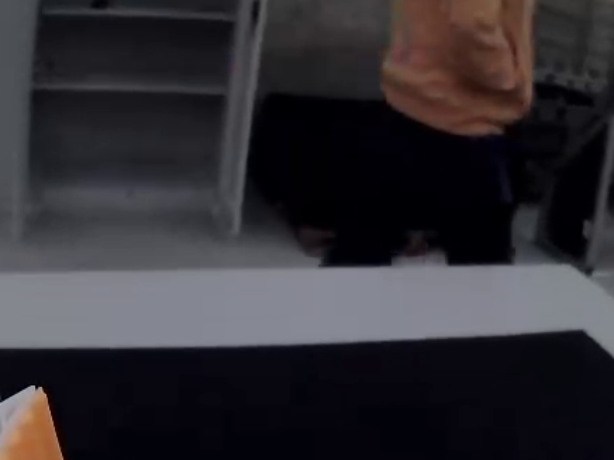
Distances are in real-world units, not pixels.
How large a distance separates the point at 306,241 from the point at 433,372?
243.6 cm

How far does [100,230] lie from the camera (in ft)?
10.96

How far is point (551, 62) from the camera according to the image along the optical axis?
434.7cm

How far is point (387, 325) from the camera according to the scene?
1.05m

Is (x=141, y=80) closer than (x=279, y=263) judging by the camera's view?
No

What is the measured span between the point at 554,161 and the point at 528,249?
2.712ft

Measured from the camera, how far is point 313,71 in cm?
412.5

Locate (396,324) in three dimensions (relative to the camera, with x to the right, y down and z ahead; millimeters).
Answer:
(122, 129, 1058)

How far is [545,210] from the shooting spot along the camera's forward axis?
3.76m

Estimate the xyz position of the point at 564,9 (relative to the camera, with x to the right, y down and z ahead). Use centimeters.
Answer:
(152.7, -136.4, 429.3)

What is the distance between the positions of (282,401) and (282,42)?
11.221 feet

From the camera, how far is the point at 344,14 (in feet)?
13.31

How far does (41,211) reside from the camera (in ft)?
11.37

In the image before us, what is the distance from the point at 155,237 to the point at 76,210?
49.3 cm

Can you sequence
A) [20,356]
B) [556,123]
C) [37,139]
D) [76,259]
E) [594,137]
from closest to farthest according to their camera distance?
1. [20,356]
2. [76,259]
3. [594,137]
4. [37,139]
5. [556,123]

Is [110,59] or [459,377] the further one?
[110,59]

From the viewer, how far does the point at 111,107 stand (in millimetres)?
3787

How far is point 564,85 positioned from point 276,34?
5.405ft

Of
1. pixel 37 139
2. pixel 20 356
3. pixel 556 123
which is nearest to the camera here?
pixel 20 356

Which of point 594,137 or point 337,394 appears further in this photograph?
point 594,137

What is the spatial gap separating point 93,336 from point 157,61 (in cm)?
303.2

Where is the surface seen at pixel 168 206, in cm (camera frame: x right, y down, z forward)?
(-67.2, -12.0, 370.6)

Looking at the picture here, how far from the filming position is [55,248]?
10.091 ft
